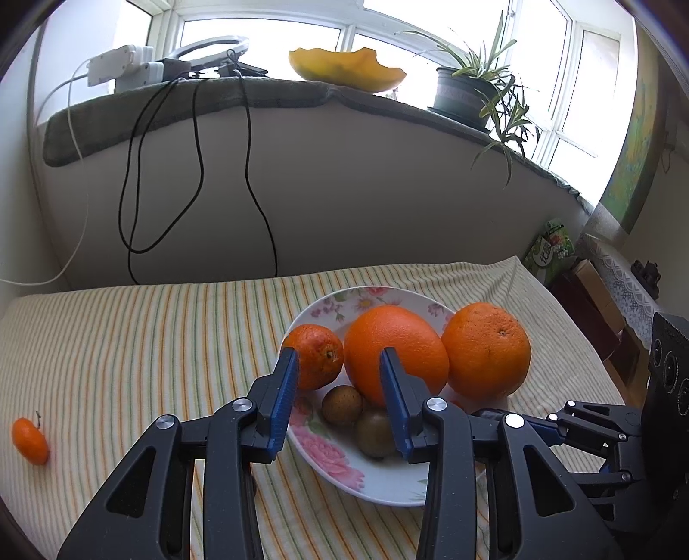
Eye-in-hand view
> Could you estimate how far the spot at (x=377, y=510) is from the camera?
approximately 12.2 cm
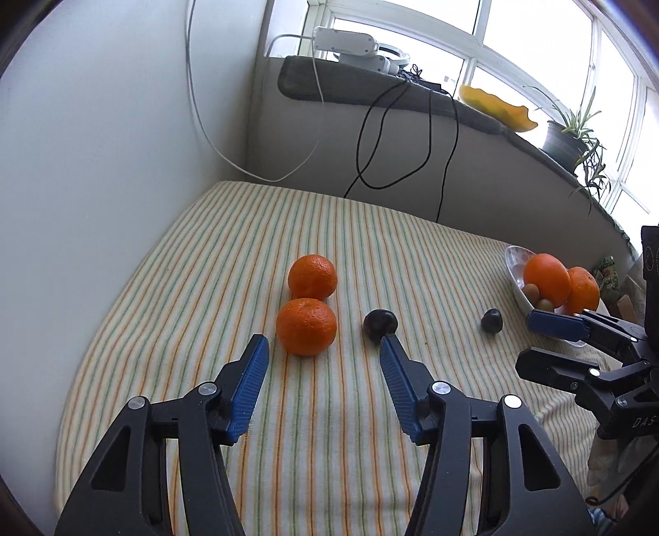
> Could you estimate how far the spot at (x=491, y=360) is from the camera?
approximately 18.5 cm
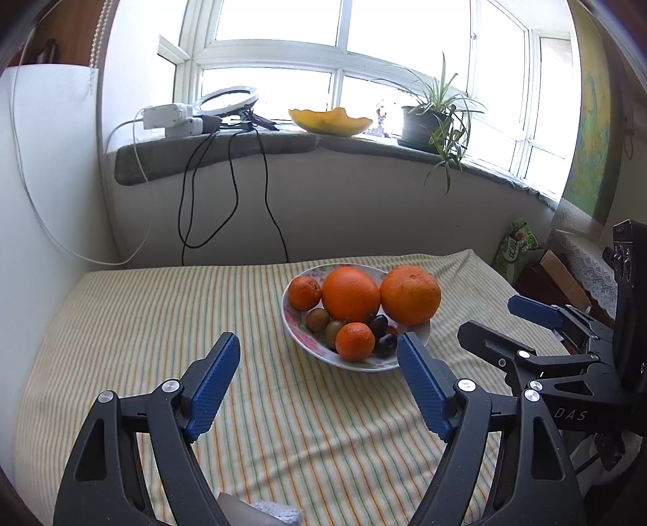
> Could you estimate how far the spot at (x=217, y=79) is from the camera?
approximately 86.0 cm
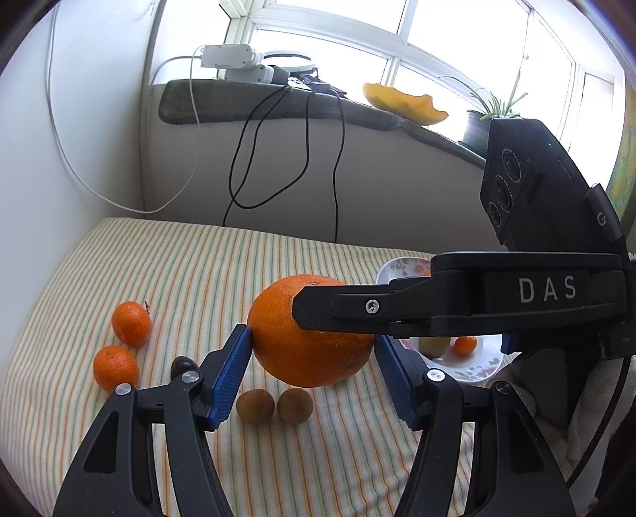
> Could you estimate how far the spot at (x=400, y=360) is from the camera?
approximately 8.4 cm
